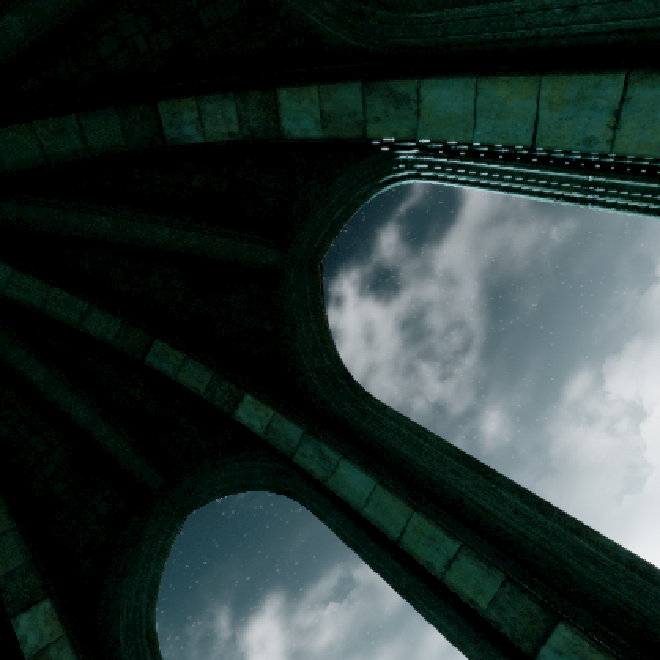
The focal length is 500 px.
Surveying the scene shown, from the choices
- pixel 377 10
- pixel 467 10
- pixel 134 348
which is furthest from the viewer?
pixel 134 348

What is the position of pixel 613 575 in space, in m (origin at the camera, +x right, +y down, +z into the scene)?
(1.94, 1.71, 3.50)

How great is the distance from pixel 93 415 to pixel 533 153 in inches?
210

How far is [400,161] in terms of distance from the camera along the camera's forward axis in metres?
4.78

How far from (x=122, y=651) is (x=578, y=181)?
5.72 metres

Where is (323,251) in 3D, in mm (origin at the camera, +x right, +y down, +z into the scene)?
(-100, -845, 5766)

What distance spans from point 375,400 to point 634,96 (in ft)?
10.6

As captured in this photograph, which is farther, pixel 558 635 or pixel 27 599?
pixel 27 599

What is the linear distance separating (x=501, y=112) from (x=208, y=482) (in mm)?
4698

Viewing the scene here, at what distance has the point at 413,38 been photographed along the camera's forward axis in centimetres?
400

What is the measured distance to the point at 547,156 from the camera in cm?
353

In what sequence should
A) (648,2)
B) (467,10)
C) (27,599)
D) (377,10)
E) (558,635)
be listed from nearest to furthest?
(648,2) < (558,635) < (467,10) < (377,10) < (27,599)

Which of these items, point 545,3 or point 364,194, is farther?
point 364,194

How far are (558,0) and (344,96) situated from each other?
1.56m

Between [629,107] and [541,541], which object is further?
[541,541]

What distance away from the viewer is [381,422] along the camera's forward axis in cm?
504

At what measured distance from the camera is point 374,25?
4.22 meters

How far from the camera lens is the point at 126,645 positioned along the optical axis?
4.69m

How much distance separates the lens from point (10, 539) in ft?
16.0

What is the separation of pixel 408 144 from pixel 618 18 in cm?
152

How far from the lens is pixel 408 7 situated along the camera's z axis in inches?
158

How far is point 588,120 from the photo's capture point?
3.12m

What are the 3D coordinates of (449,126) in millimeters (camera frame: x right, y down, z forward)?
(808, -1385, 3773)
